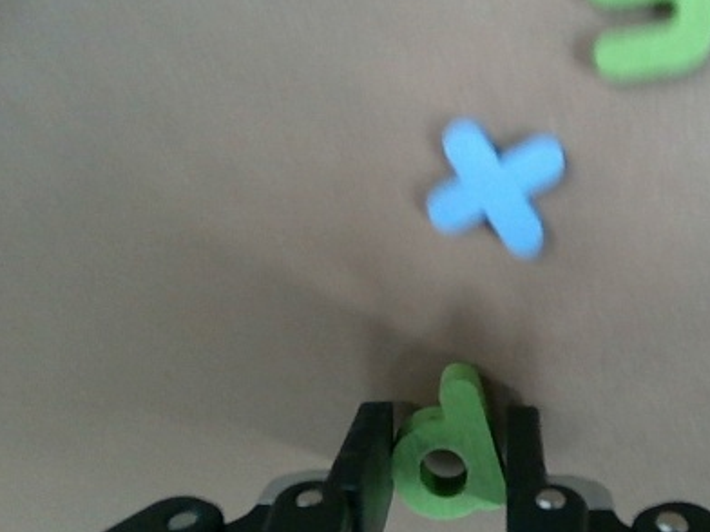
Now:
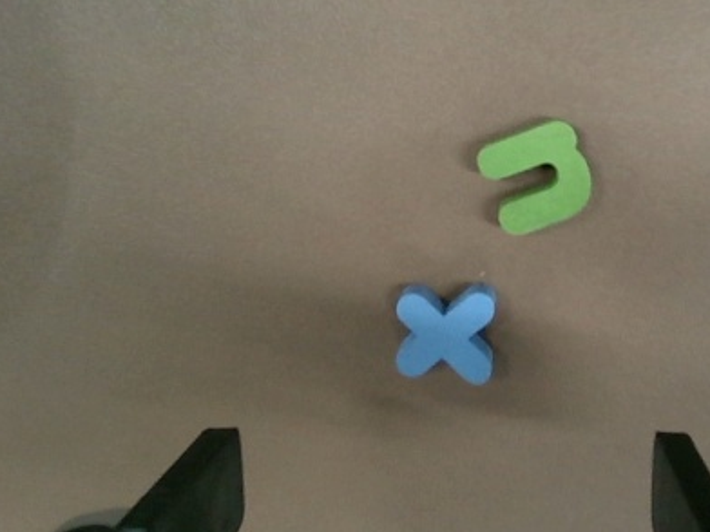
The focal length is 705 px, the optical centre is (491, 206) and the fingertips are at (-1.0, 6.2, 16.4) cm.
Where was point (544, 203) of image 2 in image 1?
[654, 48]
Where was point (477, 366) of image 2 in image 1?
[525, 232]
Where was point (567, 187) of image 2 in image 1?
[687, 32]
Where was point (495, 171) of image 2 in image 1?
out of view
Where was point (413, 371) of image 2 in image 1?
[447, 222]
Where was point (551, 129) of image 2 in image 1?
out of view
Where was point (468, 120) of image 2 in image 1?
out of view
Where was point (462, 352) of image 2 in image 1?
[511, 210]
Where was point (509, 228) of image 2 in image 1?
[606, 74]
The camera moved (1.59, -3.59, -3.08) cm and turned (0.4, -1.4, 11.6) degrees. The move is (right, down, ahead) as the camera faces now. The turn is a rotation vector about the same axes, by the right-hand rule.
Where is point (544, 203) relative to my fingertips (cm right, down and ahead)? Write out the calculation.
Same point in image 1: (654, 48)
Lens distortion: small
With the camera's turn undone = (654, 48) rotated by (-0.4, 1.4, -11.6) degrees = (637, 21)
Disparity in y = 21 − 203 = -182 px
Pixels from centre = 21 − 206 = -185 px
Depth = (focal length × move down − pixels from centre × move ahead) ÷ disparity = (705 × (-3.59) − (-185) × (-3.08)) ÷ (-182) = (-2530.95 − 569.8) ÷ (-182) = -3100.75 ÷ (-182) = 17.0 cm
Right of the camera = (x − centre x) × depth ÷ focal length = (544 − 491) × 17.0 ÷ 705 = 1.3 cm
Down from the camera = (y − centre y) × depth ÷ focal length = (203 − 206) × 17.0 ÷ 705 = -0.1 cm
From the fingertips = (right, down, depth) − fingertips = (1.3, -0.1, 17.0) − (-1.0, 6.2, 16.4) = (2.3, -6.3, 0.6) cm
Between the fingers? no
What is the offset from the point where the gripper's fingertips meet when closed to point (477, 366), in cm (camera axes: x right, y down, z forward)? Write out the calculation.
Same point in image 1: (525, 232)
Lens distortion: small
With the camera's turn undone = (525, 232) rotated by (-0.4, 1.4, -11.6) degrees = (547, 228)
Disparity in y = 228 − 366 = -138 px
Pixels from centre = 228 − 206 = 22 px
Depth = (focal length × move down − pixels from centre × move ahead) ÷ disparity = (705 × (-3.59) − 22 × (-3.08)) ÷ (-138) = (-2530.95 − (-67.76)) ÷ (-138) = -2463.19 ÷ (-138) = 17.8 cm
Right of the camera = (x − centre x) × depth ÷ focal length = (477 − 491) × 17.8 ÷ 705 = -0.4 cm
Down from the camera = (y − centre y) × depth ÷ focal length = (366 − 206) × 17.8 ÷ 705 = 4.0 cm
From the fingertips = (right, down, depth) − fingertips = (-0.4, 4.0, 17.8) − (-1.0, 6.2, 16.4) = (0.6, -2.2, 1.4) cm
Between the fingers? no
